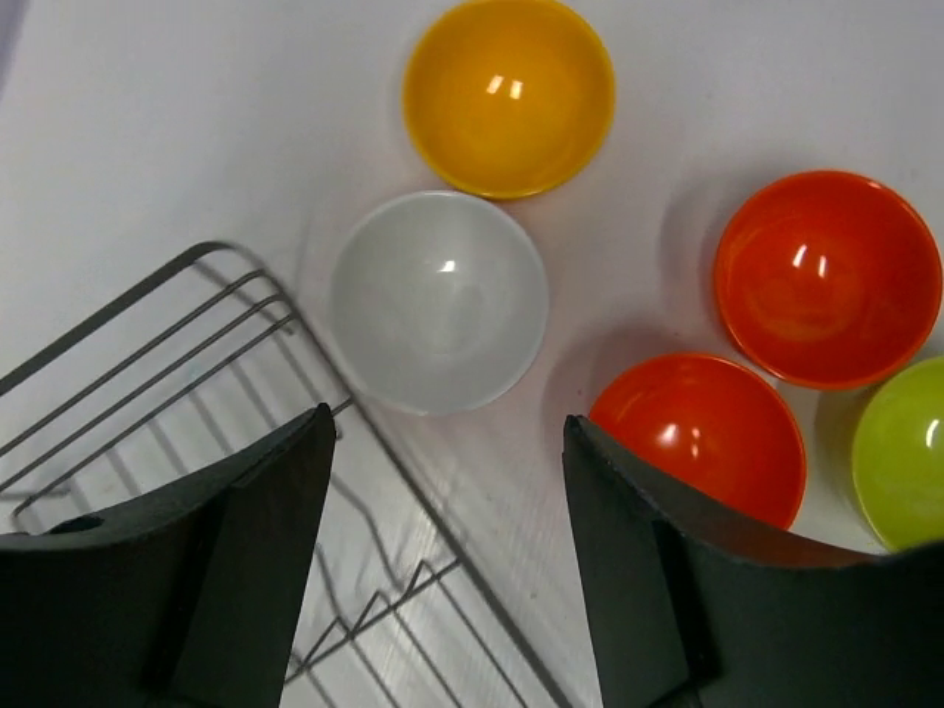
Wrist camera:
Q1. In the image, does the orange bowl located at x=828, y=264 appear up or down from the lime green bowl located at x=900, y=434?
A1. up

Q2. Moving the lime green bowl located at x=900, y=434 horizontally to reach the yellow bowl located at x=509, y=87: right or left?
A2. left

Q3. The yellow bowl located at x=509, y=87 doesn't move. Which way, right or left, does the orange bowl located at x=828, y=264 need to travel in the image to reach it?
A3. left

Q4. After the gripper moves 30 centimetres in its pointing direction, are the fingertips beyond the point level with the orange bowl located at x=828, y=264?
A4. yes

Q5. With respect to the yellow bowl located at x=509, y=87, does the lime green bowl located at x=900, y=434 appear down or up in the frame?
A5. down

